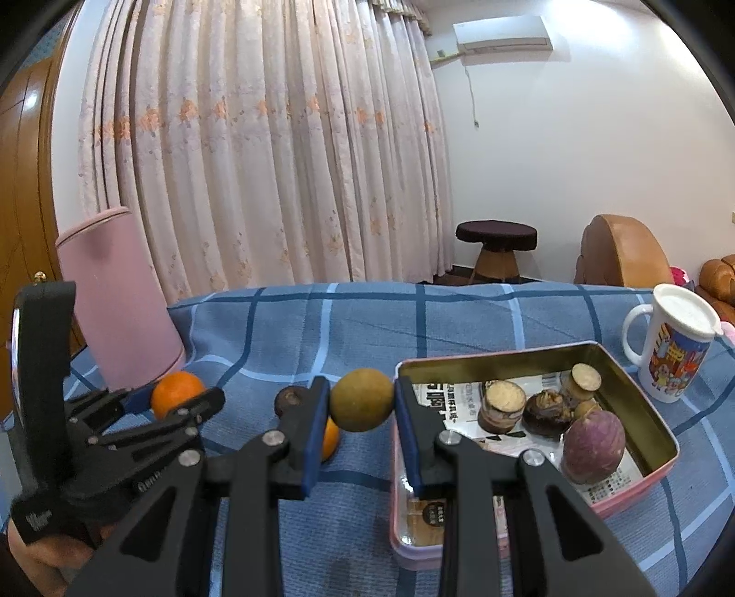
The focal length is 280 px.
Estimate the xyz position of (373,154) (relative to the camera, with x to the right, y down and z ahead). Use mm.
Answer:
(91, -963, 1499)

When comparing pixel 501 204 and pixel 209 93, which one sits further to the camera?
pixel 501 204

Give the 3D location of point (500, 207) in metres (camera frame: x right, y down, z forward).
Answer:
(1.231, -0.927, 2.098)

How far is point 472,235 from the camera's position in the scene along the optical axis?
5.844 ft

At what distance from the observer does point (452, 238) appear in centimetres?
241.4

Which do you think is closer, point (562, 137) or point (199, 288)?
point (199, 288)

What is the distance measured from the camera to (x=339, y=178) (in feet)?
4.420

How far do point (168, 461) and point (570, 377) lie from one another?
0.949 ft

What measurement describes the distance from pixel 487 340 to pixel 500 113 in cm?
243.0

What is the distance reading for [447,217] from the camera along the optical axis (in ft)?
7.409

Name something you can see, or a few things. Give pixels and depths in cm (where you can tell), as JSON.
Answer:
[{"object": "white lidded mug", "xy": [675, 345]}, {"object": "pink tin", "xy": [653, 478]}, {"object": "purple fruit", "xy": [594, 453]}, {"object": "round yellow-green fruit", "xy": [362, 400], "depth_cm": 10.7}, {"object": "stool", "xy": [496, 248], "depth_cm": 178.7}, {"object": "dark fruit", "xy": [548, 413], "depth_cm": 16.8}]

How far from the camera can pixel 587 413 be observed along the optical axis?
0.435 ft

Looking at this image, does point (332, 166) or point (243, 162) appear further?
point (332, 166)

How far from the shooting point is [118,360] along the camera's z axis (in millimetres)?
247

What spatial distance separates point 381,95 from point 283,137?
0.854 m

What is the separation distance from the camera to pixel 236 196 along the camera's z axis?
100.9 centimetres

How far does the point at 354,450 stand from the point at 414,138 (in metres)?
2.156

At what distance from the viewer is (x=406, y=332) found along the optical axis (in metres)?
0.293
